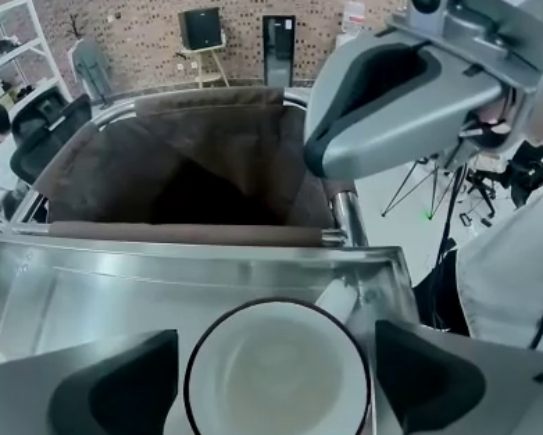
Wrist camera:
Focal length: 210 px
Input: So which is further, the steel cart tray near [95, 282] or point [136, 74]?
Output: Point [136, 74]
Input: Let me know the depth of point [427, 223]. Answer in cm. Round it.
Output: Roughly 142 centimetres
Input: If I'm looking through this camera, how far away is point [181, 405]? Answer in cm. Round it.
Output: Roughly 13 centimetres
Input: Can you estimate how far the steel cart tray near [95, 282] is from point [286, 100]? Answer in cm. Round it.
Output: Roughly 37 centimetres
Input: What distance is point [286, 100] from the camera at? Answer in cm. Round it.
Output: Roughly 32 centimetres
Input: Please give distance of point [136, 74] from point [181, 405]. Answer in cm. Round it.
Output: Roughly 393 centimetres
